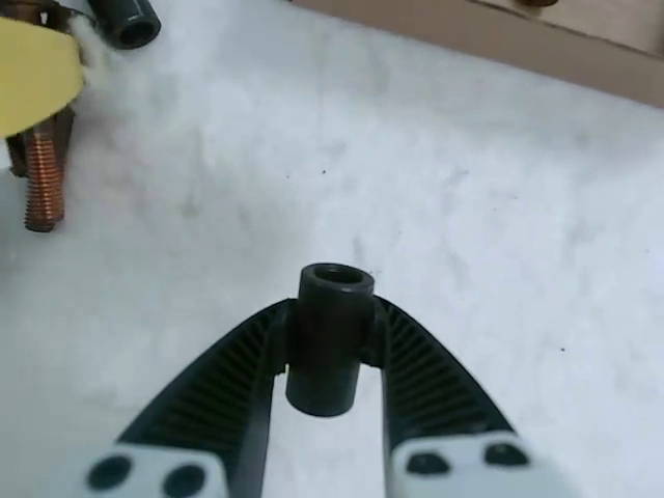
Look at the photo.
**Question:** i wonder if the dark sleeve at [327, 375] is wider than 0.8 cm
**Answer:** yes

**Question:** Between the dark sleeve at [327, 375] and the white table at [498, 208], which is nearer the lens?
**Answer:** the dark sleeve

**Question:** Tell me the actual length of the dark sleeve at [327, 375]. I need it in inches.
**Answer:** 1.6 in

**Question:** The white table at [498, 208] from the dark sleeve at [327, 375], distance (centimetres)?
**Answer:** 9.4 cm

